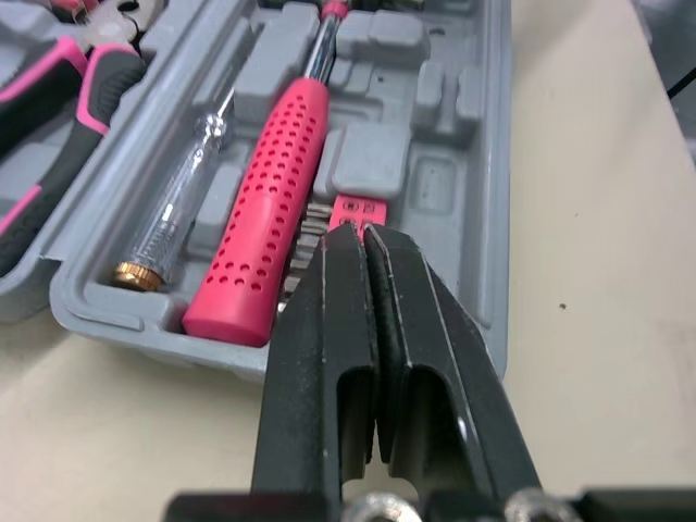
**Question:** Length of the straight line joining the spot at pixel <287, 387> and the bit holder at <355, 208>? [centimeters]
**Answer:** 7.5

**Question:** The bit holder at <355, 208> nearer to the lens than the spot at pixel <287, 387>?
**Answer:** no

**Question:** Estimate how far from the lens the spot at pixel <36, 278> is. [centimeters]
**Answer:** 11.6

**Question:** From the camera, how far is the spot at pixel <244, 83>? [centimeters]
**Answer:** 15.5

